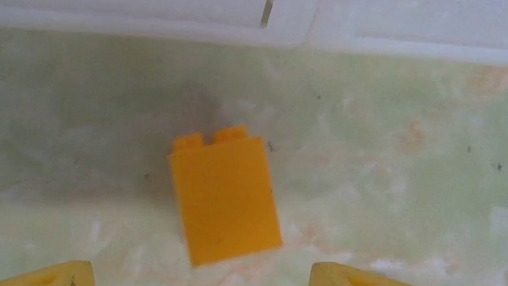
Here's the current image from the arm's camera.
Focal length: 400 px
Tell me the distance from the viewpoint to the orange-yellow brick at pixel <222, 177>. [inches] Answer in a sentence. In this image, the depth of the orange-yellow brick at pixel <222, 177> is roughly 5.1 inches.
